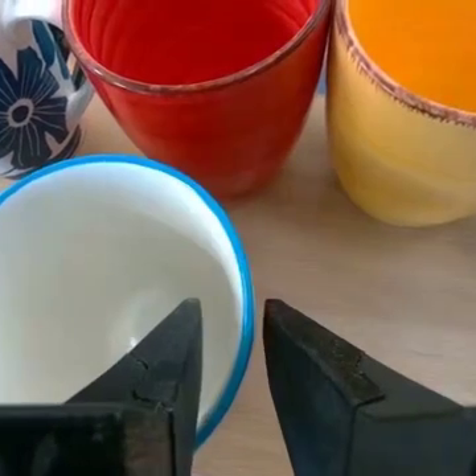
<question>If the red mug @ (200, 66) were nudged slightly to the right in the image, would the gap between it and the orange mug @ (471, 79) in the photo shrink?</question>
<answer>Yes</answer>
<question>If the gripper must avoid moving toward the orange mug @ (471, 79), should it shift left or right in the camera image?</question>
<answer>Left</answer>
